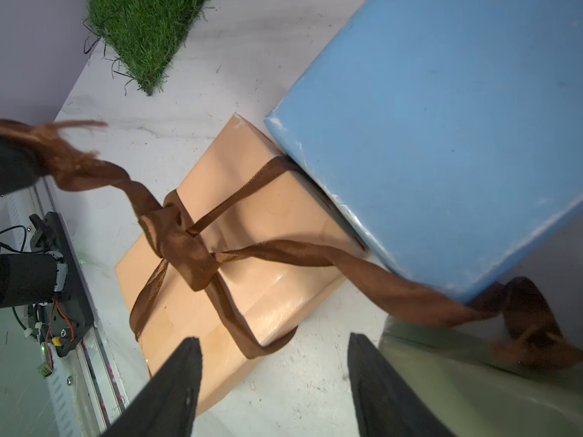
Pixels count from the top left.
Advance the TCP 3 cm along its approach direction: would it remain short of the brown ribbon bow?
No.
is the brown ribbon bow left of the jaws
No.
